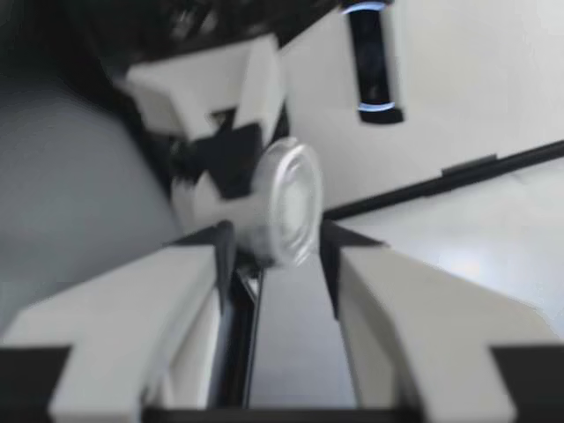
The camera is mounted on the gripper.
Input: Checking: how far is the spot at pixel 323,154 from my camera right now in cm?
Output: 85.5 centimeters
